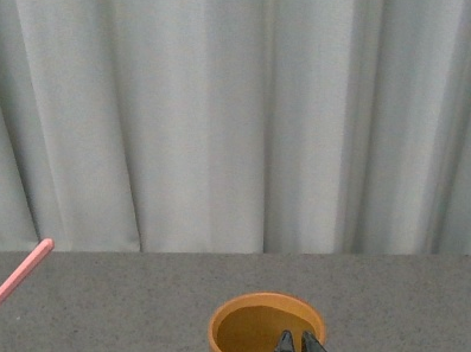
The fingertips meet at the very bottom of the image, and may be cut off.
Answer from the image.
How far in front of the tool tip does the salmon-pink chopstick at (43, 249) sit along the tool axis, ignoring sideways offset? 17.4 centimeters
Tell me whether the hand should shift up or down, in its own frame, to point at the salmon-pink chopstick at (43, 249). down
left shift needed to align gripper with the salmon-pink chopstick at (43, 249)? yes
